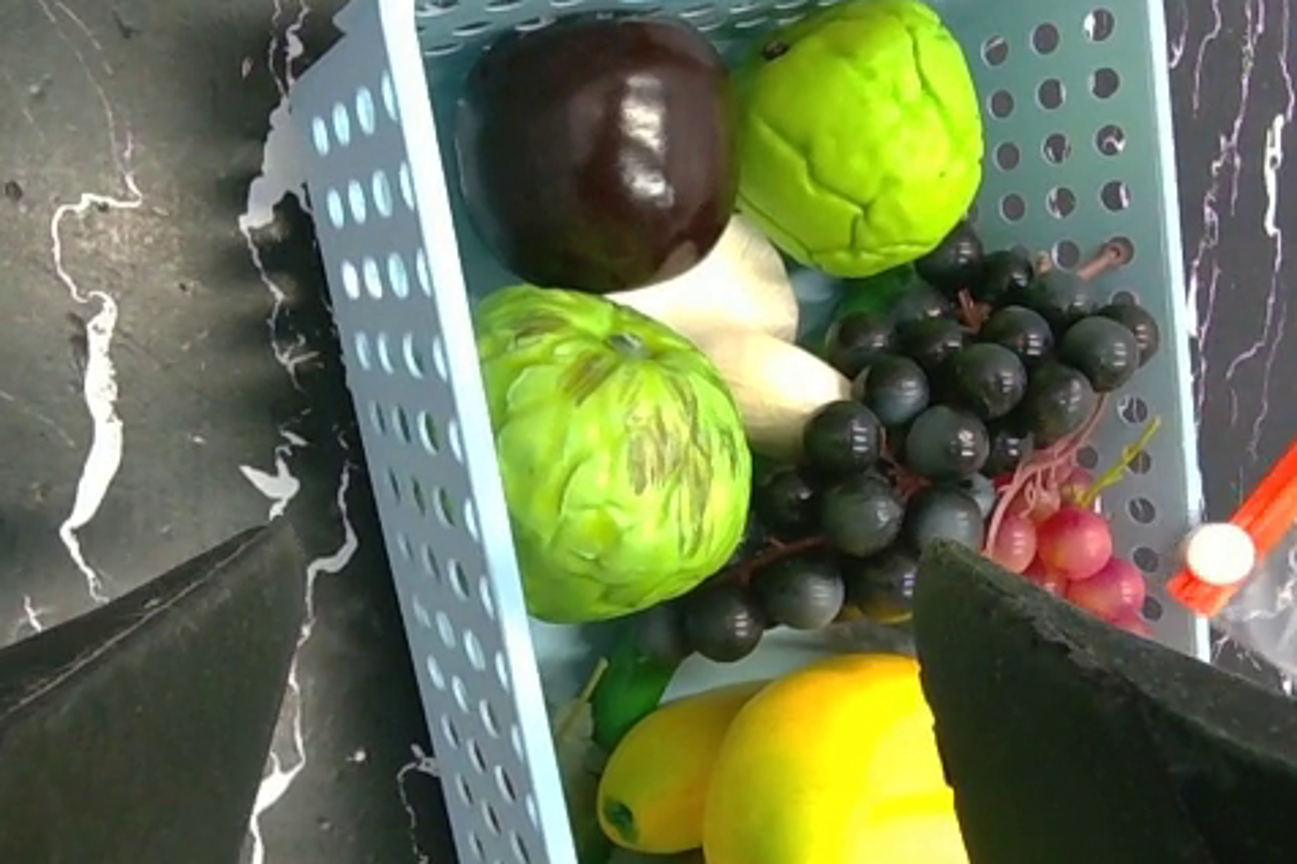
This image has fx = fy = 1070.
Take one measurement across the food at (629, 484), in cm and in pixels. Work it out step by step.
True span ≈ 6.4 cm
Endpoints: (593, 296), (653, 606)
Span in the image = sqrt((653 - 593)^2 + (606 - 296)^2) = 316 px
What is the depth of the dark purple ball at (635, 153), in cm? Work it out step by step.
True span ≈ 5.8 cm
Endpoints: (464, 153), (731, 153)
Span in the image = 731 - 464 = 267 px
Depth = focal length * true span / span in the image = 1070 * 5.8 / 267 = 23.2 cm
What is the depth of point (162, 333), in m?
0.224
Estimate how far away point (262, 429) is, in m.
0.237
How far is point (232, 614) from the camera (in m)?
0.123
